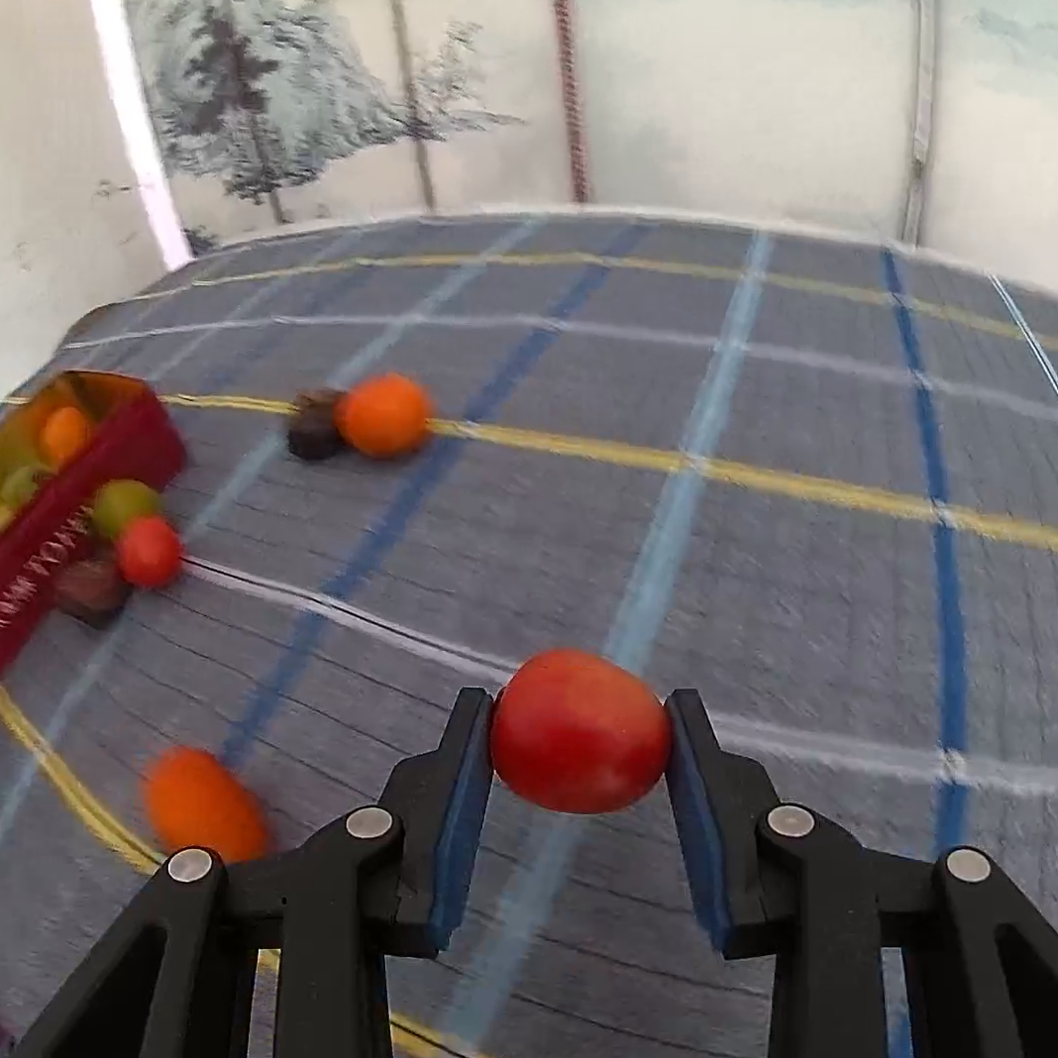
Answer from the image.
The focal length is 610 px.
From the camera's perspective, is 'to the right of the red fruit seen at (149, 550)' a wrong description of where the red tomato seen at (579, 737) is?

No.

If this photo were printed on thin paper and viewed through the back against a light, would the red fruit seen at (149, 550) appear to the left or right of the red tomato seen at (579, 737)?

Right.

Where would the green fruit seen at (122, 500) land, top or bottom, once the image is given a quarter-turn counterclockwise?

Bottom.

Using a camera frame where z increases straight out from the lens, is the z value of the orange fruit seen at (198, 804) smaller than that of the green fruit seen at (122, 500)?

Yes.

After flipping this image so left swaps with right, is the green fruit seen at (122, 500) on the right or left?

Right.

In the OpenGL convention, where the camera looks down the negative z axis, which object has a z value nearer to zero, the green fruit seen at (122, 500) or the red tomato seen at (579, 737)?

The red tomato.

